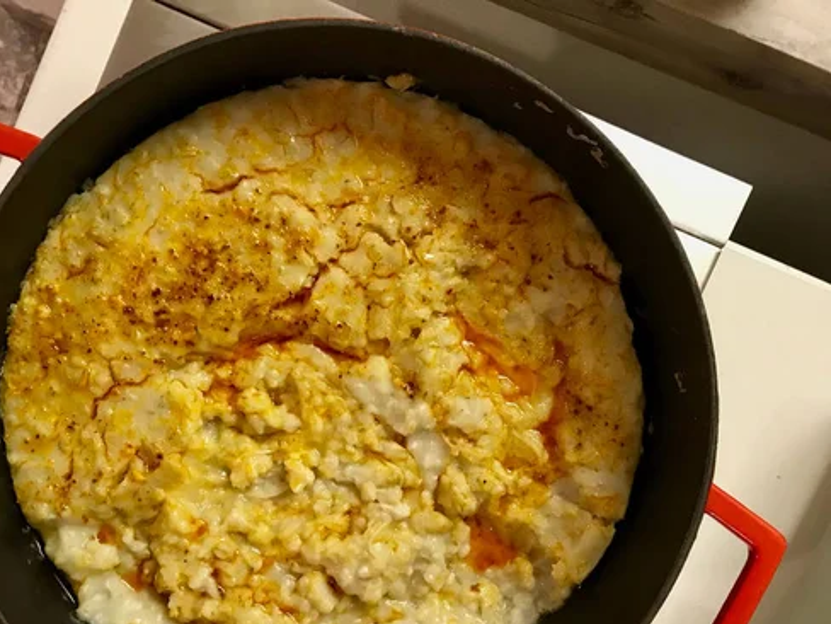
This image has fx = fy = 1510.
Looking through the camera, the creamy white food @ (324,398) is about 594 millimeters away.
